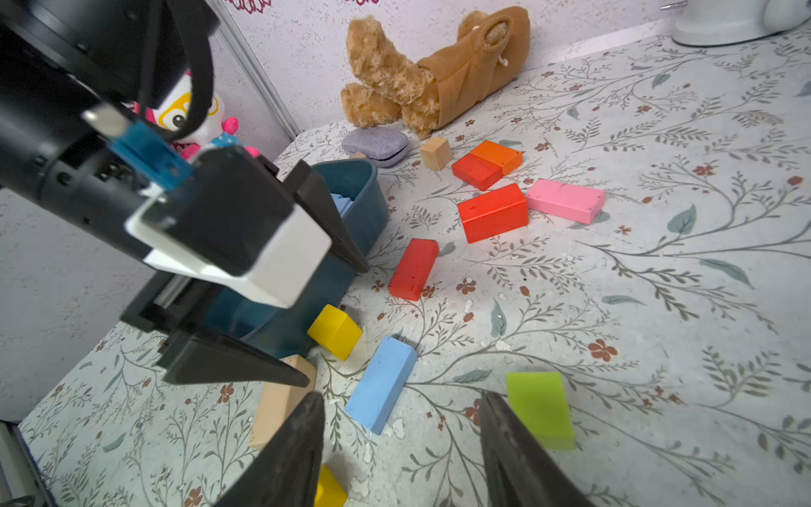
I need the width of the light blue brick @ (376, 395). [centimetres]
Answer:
My estimate is 3.0 centimetres.
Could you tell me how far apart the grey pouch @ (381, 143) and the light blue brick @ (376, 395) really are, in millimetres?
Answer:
Close to 337 millimetres.
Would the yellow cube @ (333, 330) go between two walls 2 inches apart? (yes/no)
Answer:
Yes.
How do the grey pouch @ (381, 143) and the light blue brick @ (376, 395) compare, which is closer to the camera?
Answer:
It looks like the light blue brick is nearer.
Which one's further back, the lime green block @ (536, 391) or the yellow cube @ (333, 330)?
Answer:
The yellow cube is the more distant one.
